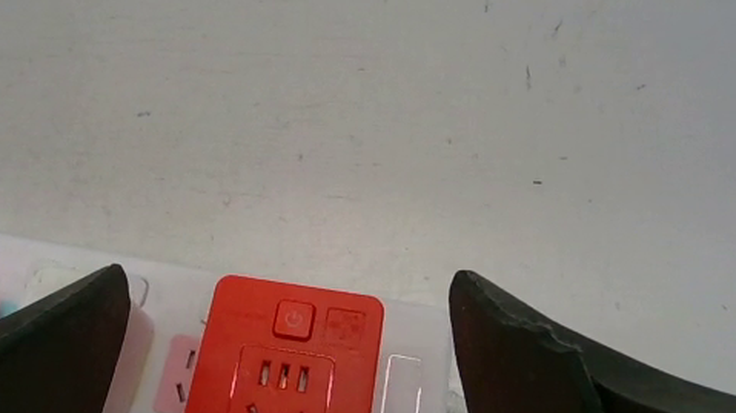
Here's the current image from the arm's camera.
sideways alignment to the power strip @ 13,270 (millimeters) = 133 to the left
